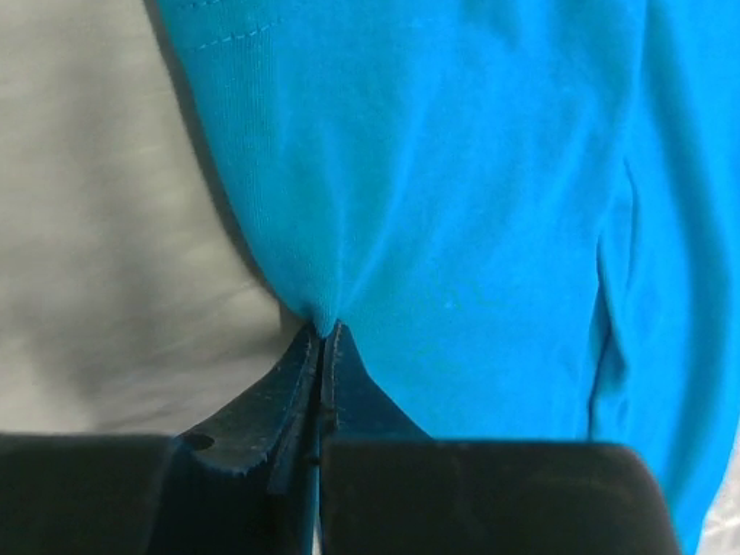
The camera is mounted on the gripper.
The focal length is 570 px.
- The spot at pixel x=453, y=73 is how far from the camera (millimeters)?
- About 140 mm from the camera.
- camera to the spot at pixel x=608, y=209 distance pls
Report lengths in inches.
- Roughly 7.4 in from the viewpoint.
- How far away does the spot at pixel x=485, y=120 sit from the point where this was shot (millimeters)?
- Looks like 151 mm.
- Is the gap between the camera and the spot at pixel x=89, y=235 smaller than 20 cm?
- yes
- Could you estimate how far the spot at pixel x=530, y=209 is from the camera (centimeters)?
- 17.0 cm.
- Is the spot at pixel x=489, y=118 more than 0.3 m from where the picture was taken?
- no
